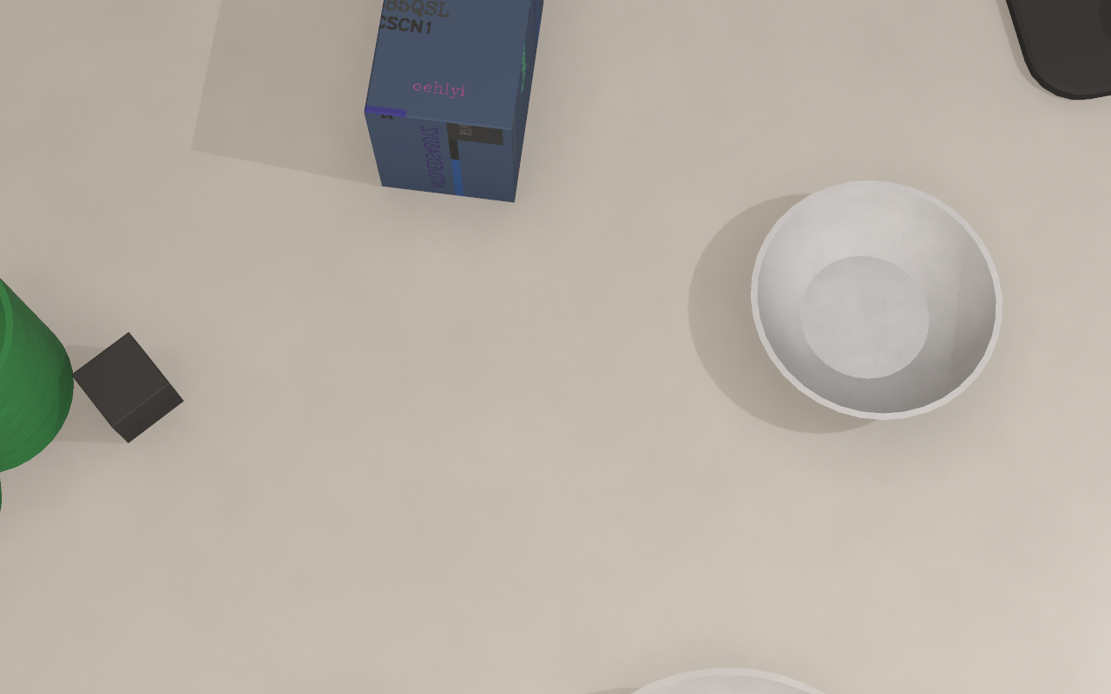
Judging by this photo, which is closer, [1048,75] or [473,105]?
[473,105]

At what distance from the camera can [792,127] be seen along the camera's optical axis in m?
0.819

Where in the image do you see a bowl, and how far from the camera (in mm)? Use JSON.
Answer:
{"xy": [877, 299], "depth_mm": 790}

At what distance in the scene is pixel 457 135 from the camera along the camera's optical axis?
0.737 m

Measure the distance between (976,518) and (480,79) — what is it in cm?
30.2

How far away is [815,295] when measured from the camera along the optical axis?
0.790 m

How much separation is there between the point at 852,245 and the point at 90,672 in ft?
1.323

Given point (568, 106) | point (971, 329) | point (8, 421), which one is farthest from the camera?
point (568, 106)

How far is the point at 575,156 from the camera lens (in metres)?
0.814

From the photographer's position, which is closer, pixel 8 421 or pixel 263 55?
pixel 8 421

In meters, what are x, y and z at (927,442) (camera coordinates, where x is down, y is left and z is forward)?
(0.045, -0.173, 0.775)

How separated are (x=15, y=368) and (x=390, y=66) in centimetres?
20.6

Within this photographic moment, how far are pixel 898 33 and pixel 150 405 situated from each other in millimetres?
409

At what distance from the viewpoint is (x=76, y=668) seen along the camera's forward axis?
0.742m

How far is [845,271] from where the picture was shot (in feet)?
2.604

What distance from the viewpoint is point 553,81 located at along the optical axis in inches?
32.48

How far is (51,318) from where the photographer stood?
78.8 centimetres

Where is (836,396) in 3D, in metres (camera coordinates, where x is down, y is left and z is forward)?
(0.023, -0.128, 0.761)
